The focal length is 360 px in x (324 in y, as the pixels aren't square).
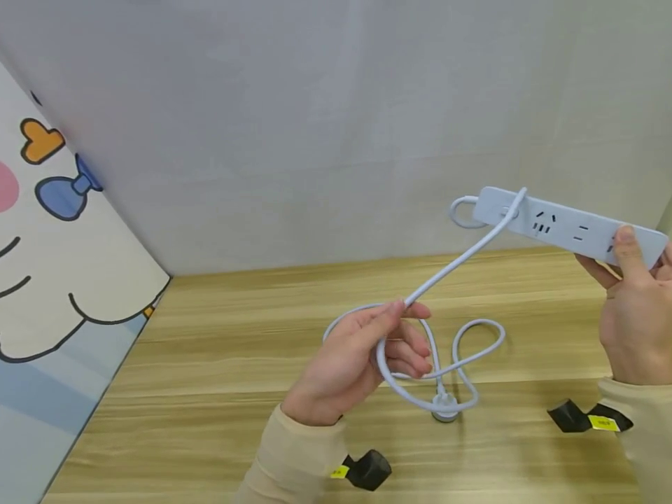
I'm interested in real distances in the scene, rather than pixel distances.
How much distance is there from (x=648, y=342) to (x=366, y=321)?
0.240m

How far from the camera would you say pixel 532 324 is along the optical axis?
56.0 cm

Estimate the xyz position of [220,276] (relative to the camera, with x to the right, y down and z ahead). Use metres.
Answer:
(-0.247, 0.059, 0.783)

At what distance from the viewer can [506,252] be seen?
26.84 inches

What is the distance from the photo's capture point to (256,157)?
0.631m

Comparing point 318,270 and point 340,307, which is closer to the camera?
point 340,307

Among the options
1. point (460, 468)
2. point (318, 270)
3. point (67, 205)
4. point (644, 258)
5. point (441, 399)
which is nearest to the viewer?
point (644, 258)

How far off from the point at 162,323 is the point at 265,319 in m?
0.204

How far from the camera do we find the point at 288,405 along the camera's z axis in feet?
1.050

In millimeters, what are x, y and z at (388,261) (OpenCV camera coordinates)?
(111, 21, 734)

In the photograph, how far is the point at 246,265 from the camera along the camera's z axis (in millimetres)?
773

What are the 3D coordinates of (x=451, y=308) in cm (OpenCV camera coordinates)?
(20.7, 11.2, 62.5)

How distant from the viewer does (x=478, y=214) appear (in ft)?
1.313

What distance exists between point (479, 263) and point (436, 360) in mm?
250

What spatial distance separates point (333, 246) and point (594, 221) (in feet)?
1.560

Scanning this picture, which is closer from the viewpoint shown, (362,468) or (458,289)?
(362,468)

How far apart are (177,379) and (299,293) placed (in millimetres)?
256

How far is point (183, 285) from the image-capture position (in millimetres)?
778

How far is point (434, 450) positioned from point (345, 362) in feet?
0.831

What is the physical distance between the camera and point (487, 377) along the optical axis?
1.635 feet

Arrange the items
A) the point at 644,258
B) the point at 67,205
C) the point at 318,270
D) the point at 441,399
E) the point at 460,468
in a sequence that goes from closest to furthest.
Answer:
1. the point at 644,258
2. the point at 460,468
3. the point at 441,399
4. the point at 67,205
5. the point at 318,270

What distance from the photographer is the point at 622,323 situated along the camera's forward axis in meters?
0.299

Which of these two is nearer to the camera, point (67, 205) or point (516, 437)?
point (516, 437)
